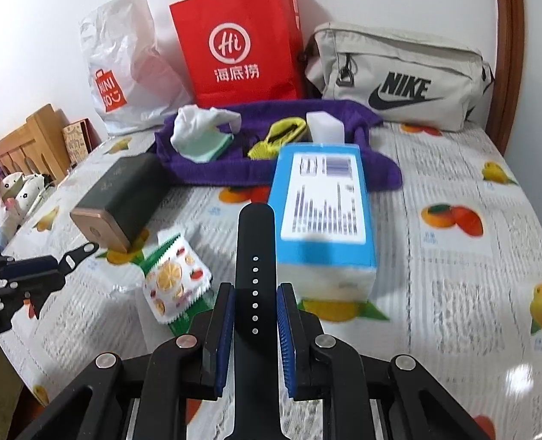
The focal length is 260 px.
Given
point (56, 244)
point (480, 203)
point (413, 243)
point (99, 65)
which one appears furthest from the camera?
point (99, 65)

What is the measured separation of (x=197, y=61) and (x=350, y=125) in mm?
343

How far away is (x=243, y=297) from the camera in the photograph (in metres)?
0.121

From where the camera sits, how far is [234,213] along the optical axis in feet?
1.001

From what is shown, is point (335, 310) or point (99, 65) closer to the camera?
point (335, 310)

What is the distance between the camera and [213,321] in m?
0.089

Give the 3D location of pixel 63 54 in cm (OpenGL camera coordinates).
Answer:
(-70.7, 58.7, -56.4)

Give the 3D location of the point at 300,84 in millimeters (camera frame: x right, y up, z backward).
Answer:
(62, 271, -478)

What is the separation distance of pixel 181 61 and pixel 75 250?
55.3cm

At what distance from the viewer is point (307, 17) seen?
17.47 inches

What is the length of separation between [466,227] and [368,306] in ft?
0.526

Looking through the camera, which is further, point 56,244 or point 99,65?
point 99,65

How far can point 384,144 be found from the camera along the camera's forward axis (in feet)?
1.243

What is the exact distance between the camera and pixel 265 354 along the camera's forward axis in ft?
0.340

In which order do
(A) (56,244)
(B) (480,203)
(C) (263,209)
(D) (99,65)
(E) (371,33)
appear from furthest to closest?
(D) (99,65), (E) (371,33), (A) (56,244), (B) (480,203), (C) (263,209)

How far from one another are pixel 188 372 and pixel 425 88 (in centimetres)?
49.8

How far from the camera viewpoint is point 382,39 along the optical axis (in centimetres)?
35.1

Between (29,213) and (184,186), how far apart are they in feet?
3.601

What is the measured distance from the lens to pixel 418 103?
38.1 cm

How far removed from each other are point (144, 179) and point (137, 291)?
5.55 inches

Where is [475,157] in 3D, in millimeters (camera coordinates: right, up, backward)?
(349, 107, -339)

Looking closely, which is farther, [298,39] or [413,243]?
[298,39]

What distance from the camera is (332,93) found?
1.436 feet
